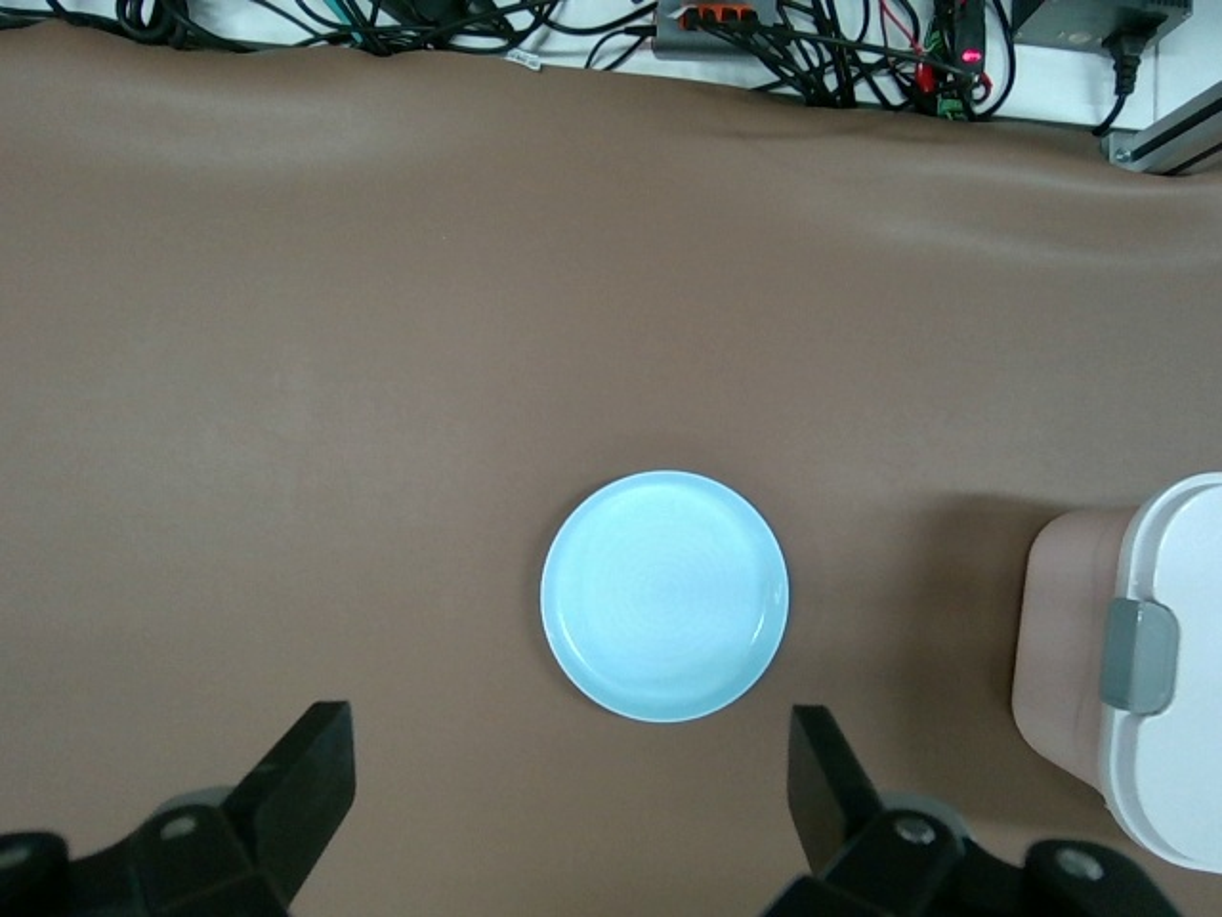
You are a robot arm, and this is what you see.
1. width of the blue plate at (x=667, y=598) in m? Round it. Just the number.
0.19
